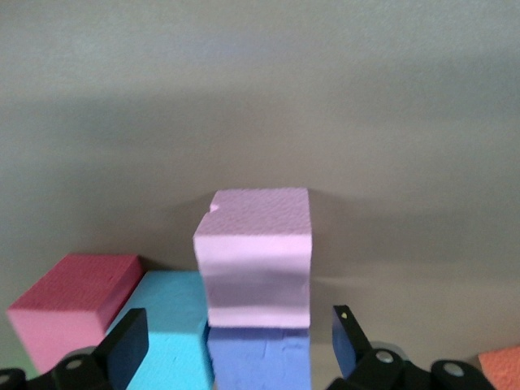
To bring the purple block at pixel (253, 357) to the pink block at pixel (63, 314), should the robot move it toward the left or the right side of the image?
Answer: left
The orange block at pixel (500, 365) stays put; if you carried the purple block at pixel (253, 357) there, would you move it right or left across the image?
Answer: right
